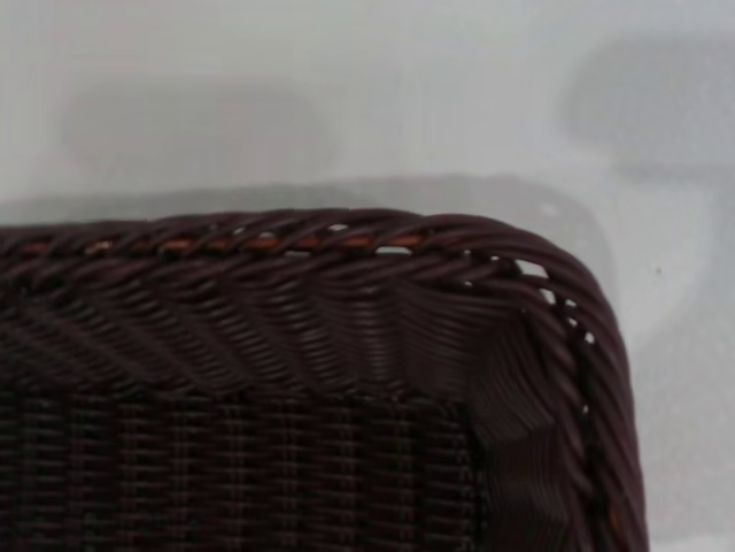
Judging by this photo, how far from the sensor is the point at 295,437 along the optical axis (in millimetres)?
264

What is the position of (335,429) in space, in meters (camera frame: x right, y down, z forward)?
(-0.015, 0.057, 0.262)

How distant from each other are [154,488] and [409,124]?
16.9cm

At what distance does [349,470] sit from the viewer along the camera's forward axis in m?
0.26

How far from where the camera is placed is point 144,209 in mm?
276

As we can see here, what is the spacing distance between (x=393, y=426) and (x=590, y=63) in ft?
0.51

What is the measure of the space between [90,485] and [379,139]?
6.81 inches

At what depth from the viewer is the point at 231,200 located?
27.6 centimetres

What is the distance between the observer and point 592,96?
264 millimetres

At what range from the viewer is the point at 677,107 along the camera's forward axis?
10.27 inches

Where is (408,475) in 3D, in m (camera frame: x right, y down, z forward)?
(0.012, 0.073, 0.258)

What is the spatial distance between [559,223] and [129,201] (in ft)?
0.55

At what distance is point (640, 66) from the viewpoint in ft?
0.86

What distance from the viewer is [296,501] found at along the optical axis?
26.1cm
